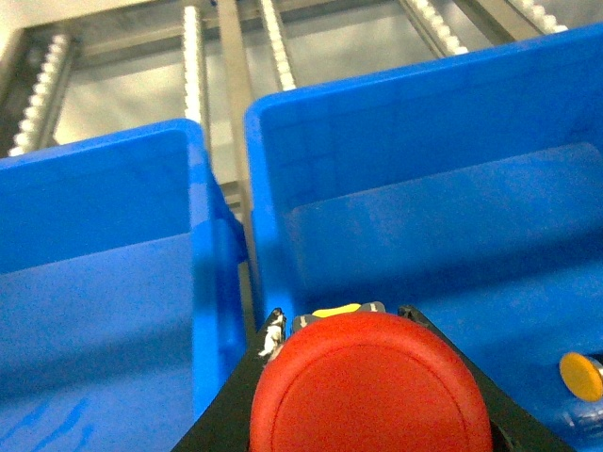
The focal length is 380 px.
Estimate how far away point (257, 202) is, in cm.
27.6
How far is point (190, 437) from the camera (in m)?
0.06
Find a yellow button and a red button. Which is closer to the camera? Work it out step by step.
Yellow button: at (581, 376), depth ≈ 31.2 cm
Red button: at (369, 388), depth ≈ 6.1 cm
Compare the depths: 6.1 < 31.2
Closer: red button
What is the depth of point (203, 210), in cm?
28.5
